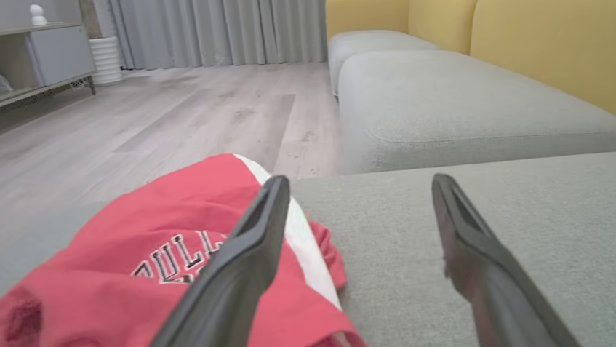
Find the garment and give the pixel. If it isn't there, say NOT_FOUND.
x=96, y=295

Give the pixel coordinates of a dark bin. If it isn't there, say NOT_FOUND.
NOT_FOUND

